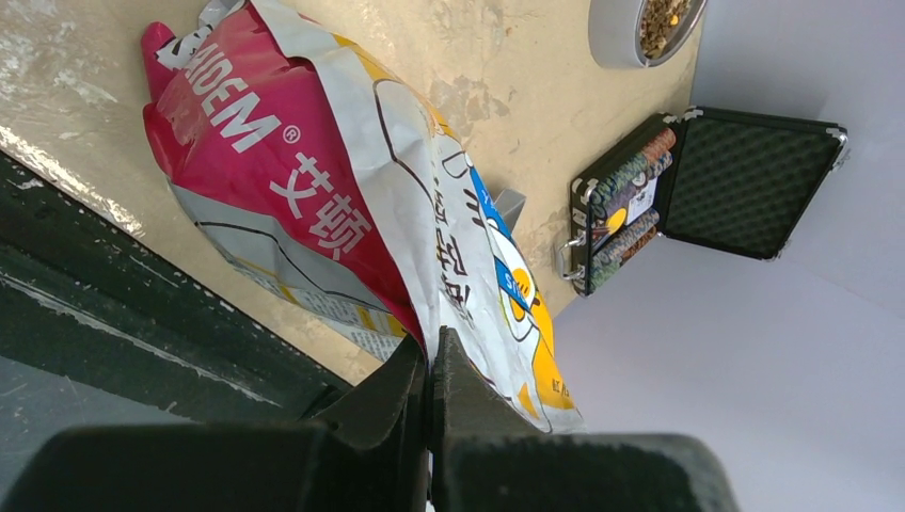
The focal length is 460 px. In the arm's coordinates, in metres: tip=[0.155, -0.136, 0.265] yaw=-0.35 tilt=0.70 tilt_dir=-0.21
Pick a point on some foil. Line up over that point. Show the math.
Foil: pixel (321, 204)
Spot straight below the gripper: (187, 83)
Gap right in the image ≈ -0.004 m
Gap up in the image ≈ 0.019 m, after correcting for the viewing angle (in raw pixels, the point is below the landing spot)
Image right, in the arm's axes = (cos(yaw), sin(yaw)) = (cos(-0.35), sin(-0.35)) = (0.939, -0.343)
Image up, in the arm's axes = (-sin(yaw), cos(yaw)) = (0.343, 0.939)
Move = gap right × image right + gap up × image up = -0.004 × (0.939, -0.343) + 0.019 × (0.343, 0.939) = (0.003, 0.019) m
Goal = tip + move = (0.155, -0.136) + (0.003, 0.019) = (0.158, -0.117) m
Length of the move = √(0.003² + 0.019²) = 0.019 m
Lined up to begin with (within 0.02 m)? 0.019 < 0.02, so yes
